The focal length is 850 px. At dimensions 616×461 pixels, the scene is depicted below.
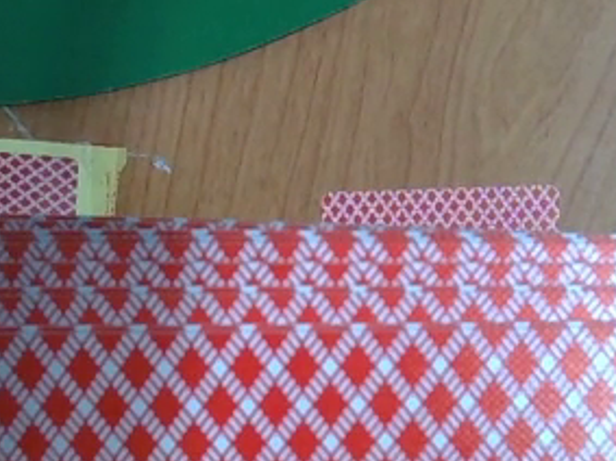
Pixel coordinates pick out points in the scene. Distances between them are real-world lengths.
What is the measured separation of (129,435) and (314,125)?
0.174 meters

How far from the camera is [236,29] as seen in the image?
227 millimetres

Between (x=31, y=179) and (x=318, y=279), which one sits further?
(x=31, y=179)

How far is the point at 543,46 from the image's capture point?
0.734 feet

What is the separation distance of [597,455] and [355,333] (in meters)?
0.020

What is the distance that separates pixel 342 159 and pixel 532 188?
0.050 metres

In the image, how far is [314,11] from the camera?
0.226 m

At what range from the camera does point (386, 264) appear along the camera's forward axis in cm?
6.1

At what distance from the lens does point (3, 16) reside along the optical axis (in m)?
0.231

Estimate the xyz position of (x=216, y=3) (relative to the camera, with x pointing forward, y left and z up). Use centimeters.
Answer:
(22.7, 2.3, 5.7)

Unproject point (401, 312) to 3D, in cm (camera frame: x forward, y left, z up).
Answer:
(6.1, -0.7, -0.6)

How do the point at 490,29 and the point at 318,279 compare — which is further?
the point at 490,29

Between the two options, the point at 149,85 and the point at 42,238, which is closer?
the point at 42,238

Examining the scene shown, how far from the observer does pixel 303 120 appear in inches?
9.00

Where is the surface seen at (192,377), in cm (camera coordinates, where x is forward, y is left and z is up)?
(6.1, 0.8, -1.1)

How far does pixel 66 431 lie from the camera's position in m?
0.061

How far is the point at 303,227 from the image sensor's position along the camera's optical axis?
6.2cm

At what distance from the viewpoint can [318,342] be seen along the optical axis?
6.1cm

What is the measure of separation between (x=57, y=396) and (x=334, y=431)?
0.020 meters

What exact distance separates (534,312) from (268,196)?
0.562 ft

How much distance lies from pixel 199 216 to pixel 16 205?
46 mm
